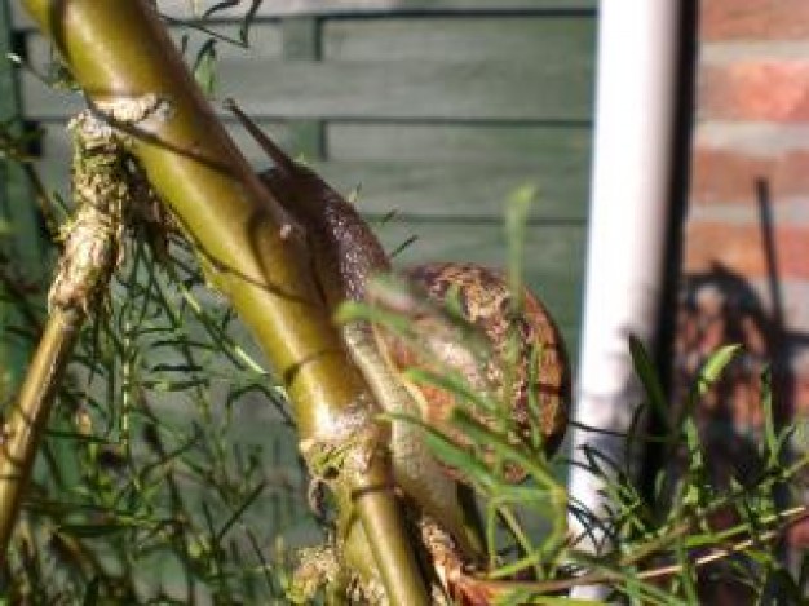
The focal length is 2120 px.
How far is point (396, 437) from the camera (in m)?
0.275
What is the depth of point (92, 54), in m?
0.260
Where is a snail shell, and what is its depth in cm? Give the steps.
Location: (498, 358)
Edge pixels: (407, 270), (562, 436)
Size in pixels = sqrt((562 - 407)^2 + (436 - 270)^2) = 227 px
True size ≈ 3.0 cm
Depth = focal length * true size / size in pixels = 2120 * 3.0 / 227 = 28.0 cm
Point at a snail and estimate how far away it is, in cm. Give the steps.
Location: (394, 354)
Edge pixels: (231, 102), (522, 474)
Size in pixels = sqrt((522 - 231)^2 + (474 - 102)^2) = 472 px
True size ≈ 6.3 cm
Depth = focal length * true size / size in pixels = 2120 * 6.3 / 472 = 28.3 cm
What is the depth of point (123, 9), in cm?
25.9
